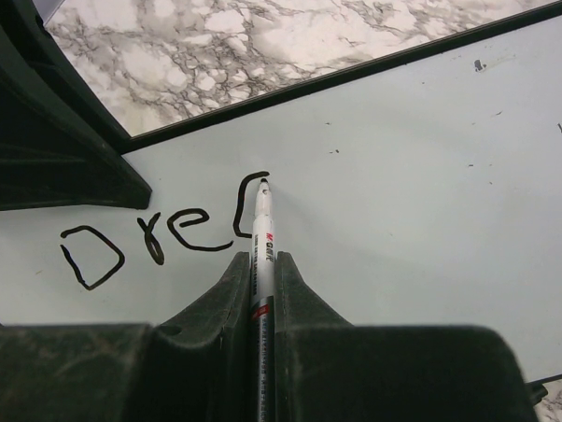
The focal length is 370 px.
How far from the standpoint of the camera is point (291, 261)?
132mm

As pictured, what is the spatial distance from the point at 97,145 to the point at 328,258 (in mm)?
135

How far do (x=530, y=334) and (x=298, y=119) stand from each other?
0.246 m

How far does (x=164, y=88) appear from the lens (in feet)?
1.574

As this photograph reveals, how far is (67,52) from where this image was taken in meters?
0.525

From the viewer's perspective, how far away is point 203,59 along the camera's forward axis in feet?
1.588

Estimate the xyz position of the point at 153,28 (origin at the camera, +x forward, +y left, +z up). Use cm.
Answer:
(51.3, 17.9, 25.7)

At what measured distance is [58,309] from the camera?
0.212 meters

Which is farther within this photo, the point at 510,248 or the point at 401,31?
the point at 401,31

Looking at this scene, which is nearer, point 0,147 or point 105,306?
point 0,147

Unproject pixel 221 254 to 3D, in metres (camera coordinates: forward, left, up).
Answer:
(0.207, 0.033, -0.024)

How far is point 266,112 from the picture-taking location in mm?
168

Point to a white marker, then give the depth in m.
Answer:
[263, 239], 0.148 m

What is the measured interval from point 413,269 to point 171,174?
0.511 feet

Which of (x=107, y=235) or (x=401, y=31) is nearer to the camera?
(x=107, y=235)

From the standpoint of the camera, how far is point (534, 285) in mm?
244

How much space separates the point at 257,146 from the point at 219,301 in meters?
0.095

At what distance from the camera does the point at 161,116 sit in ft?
1.533
